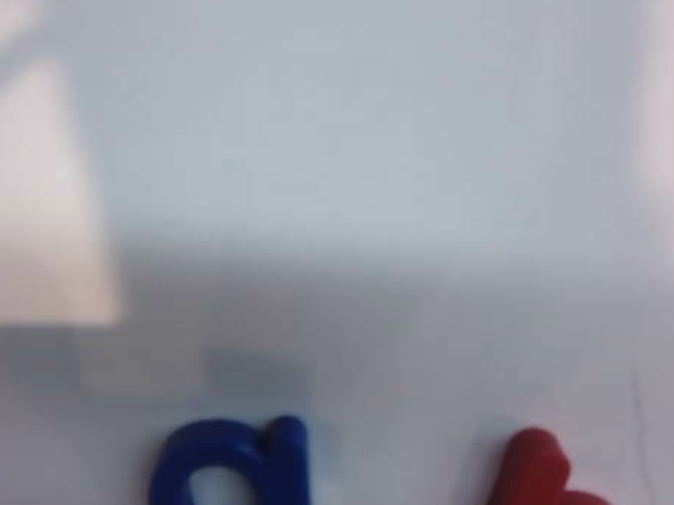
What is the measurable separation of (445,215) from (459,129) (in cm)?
1.1

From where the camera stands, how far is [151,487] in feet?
0.289

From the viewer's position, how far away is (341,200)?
8.5cm

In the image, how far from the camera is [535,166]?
0.084 meters

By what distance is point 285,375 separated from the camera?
0.091m

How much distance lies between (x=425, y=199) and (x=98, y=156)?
0.133 feet

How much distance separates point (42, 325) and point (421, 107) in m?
0.057

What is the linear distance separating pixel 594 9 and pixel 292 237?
0.043 meters

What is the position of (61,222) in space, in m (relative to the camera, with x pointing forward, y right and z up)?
(0.084, -0.035, 0.004)

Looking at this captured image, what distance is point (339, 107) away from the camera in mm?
81

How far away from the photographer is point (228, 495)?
92mm

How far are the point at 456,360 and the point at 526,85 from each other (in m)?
0.036

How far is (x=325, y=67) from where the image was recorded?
0.262 feet

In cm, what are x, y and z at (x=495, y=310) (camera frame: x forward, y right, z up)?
(9.0, 2.1, -0.8)

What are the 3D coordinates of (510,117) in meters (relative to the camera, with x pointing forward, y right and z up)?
(0.082, 0.021, 0.016)

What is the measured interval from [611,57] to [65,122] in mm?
64

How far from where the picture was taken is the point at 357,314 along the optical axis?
0.089 metres

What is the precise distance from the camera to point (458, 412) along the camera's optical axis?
94 millimetres
